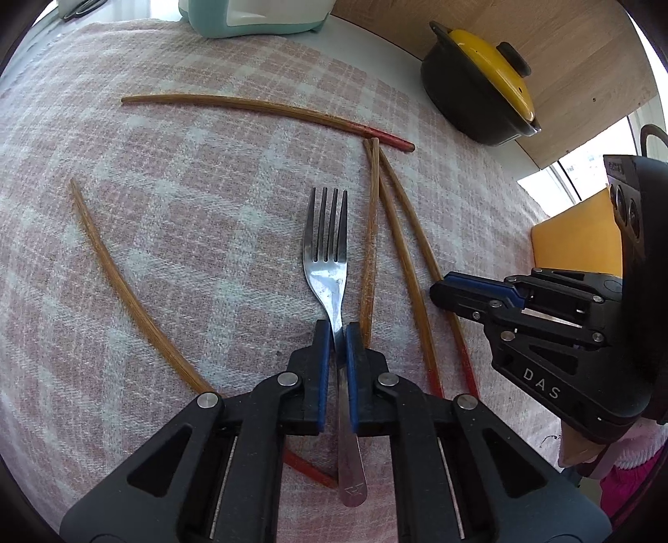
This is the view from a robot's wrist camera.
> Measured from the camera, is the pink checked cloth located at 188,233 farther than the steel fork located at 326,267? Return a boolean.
False
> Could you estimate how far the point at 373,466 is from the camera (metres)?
Approximately 0.116 m
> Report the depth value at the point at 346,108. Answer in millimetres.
Approximately 170 mm
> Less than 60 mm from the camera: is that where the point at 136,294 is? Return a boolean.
False
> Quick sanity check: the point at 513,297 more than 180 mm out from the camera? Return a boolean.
False
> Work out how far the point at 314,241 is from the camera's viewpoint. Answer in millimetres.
Approximately 134 mm
